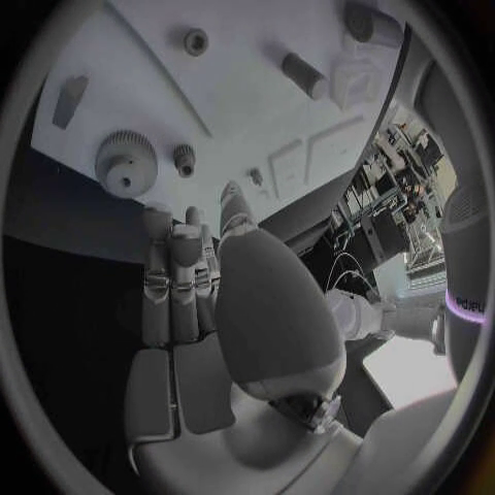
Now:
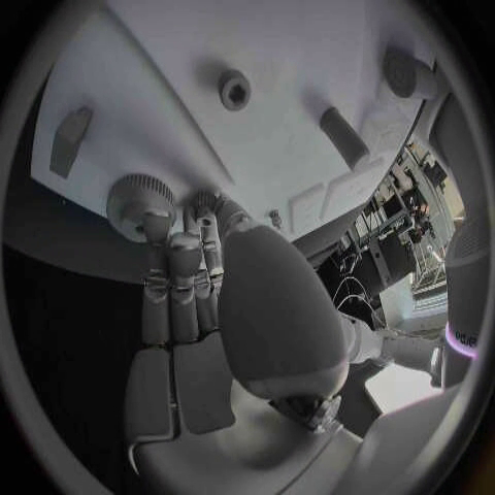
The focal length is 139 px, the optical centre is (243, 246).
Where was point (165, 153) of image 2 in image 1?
[147, 109]
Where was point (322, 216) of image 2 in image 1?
[306, 180]
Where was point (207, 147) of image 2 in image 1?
[184, 102]
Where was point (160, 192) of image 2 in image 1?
[143, 145]
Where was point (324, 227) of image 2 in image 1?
[311, 195]
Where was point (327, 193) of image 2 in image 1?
[307, 151]
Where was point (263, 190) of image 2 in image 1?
[240, 144]
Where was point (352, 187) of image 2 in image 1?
[333, 146]
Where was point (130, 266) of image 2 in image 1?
[119, 240]
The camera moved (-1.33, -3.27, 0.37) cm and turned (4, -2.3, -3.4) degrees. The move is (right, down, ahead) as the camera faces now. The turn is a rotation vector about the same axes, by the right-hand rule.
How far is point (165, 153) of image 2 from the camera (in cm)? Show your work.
Match in image 1: (147, 109)
Lens distortion: too large to triangulate
Depth by eye ≈ 7.5 cm
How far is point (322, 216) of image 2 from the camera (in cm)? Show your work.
Match in image 1: (306, 180)
Lens distortion: too large to triangulate
Depth by eye ≈ 24.4 cm
